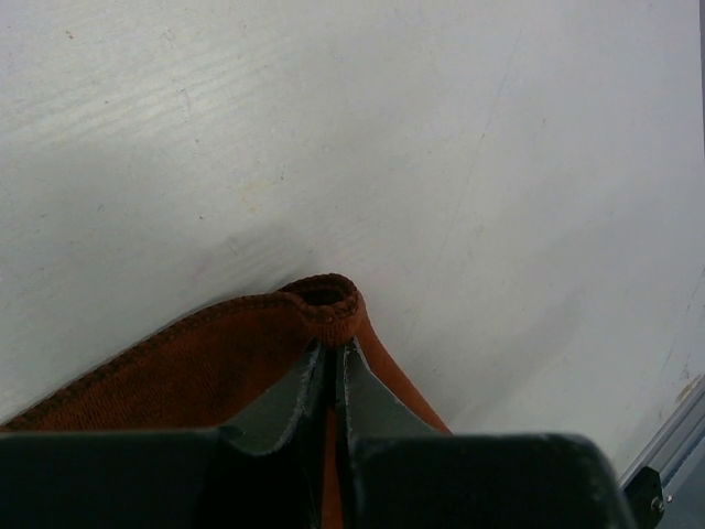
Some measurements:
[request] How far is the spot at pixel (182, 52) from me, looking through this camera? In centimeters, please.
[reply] 14.6cm
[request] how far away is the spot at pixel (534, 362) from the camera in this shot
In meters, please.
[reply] 0.283m
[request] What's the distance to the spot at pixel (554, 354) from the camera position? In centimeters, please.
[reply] 29.3cm
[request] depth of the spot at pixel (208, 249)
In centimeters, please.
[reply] 16.3cm
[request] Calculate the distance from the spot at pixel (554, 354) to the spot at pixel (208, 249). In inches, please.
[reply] 9.5in
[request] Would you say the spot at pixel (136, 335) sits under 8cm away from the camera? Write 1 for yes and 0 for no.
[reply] 0
